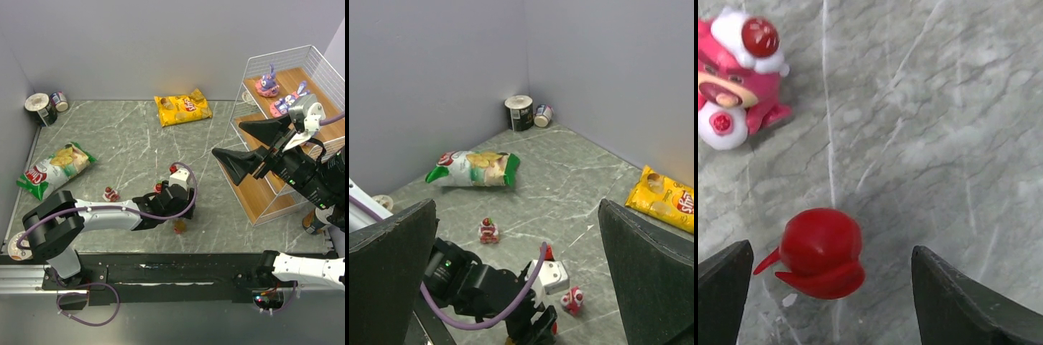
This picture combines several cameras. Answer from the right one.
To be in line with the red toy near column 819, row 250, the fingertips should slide 4 mm left.
